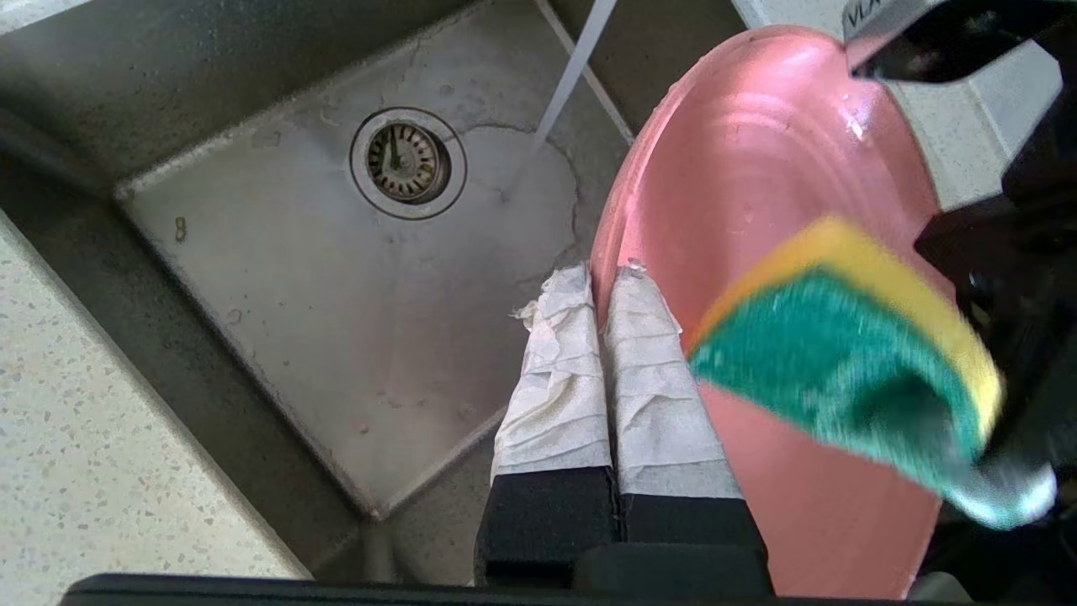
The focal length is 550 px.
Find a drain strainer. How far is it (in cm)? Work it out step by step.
Pixel: (409, 162)
Edges: (351, 163), (465, 163)
Apparent size = 465 − 351 = 114 px
Real size ≈ 11.7 cm
Distance from the camera = focal length × real size ÷ apparent size = 550 × 11.7 ÷ 114 = 56.4 cm
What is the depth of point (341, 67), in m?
0.543
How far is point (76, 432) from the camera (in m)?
0.275
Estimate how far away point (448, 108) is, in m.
0.589
